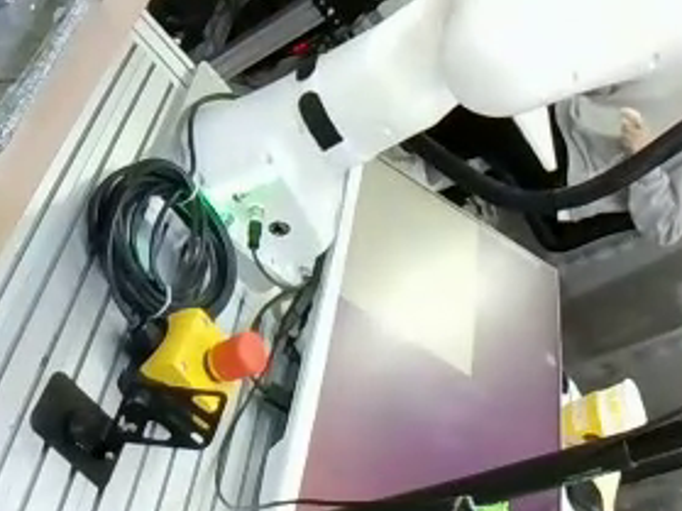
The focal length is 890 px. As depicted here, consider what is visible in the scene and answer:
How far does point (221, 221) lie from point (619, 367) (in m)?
2.548

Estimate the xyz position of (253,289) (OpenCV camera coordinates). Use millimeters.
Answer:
(-89, 35, 898)

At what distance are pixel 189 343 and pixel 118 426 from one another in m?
0.100

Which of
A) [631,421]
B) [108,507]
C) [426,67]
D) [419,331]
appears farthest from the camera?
[631,421]

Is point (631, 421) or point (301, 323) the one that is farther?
point (631, 421)

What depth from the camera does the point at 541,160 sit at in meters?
2.115

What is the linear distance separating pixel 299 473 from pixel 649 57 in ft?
1.550

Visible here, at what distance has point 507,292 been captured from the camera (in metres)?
1.176

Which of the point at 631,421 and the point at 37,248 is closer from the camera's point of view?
the point at 37,248

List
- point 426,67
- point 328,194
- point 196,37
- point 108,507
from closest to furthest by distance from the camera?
point 108,507 → point 426,67 → point 328,194 → point 196,37

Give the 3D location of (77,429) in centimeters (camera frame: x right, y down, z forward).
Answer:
(-19.8, 13.1, 63.9)

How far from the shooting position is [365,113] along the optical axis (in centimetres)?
81.6

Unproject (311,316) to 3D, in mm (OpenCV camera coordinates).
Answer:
(-30, 64, 927)

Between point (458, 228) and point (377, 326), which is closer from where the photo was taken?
point (377, 326)

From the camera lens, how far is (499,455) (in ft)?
3.252

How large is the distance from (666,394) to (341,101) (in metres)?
2.447

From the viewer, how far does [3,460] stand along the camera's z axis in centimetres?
57.8

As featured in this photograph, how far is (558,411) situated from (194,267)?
54.6 centimetres

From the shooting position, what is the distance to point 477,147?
7.500 feet

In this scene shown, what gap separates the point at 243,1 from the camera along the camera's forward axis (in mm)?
2322

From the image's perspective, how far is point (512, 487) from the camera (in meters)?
0.551

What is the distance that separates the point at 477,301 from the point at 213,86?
42.6 cm

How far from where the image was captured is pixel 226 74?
2.060 m
